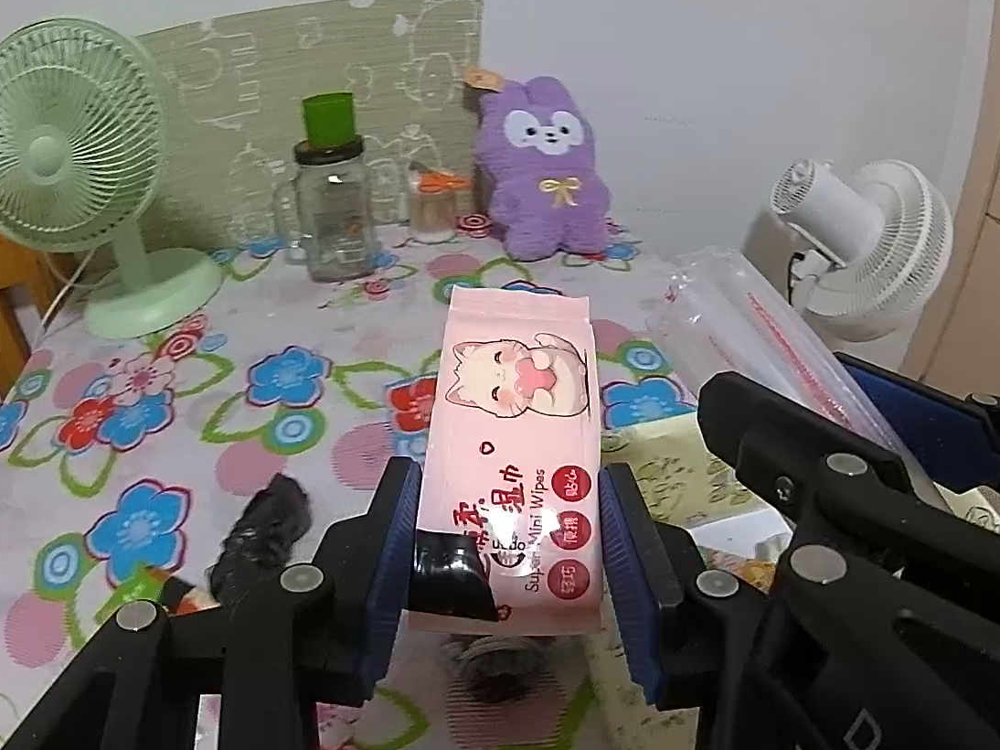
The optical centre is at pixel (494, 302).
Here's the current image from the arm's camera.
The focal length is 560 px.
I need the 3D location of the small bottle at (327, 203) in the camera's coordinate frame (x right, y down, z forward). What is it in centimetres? (-17.3, -12.3, 52.3)
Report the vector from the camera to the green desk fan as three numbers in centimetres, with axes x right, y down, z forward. (-35.7, -17.0, 32.2)
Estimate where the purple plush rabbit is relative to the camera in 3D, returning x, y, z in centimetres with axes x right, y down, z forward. (3.5, -20.4, 59.1)
